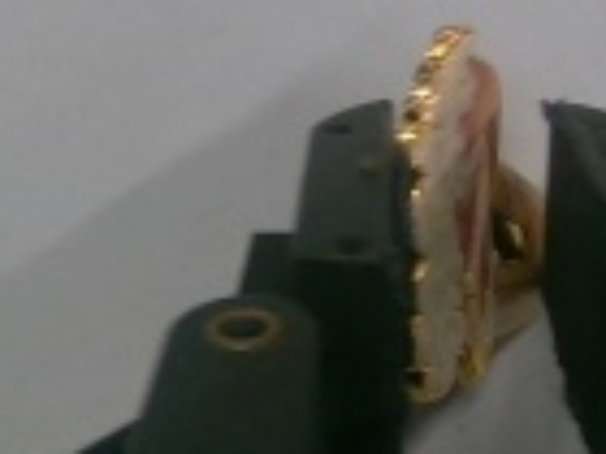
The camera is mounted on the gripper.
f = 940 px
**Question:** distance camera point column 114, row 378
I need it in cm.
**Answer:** roughly 10.5cm

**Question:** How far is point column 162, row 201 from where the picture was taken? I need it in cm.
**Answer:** roughly 11.2cm

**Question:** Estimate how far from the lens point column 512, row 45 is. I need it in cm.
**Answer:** roughly 12.4cm

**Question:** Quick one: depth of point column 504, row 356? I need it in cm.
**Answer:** roughly 10.5cm

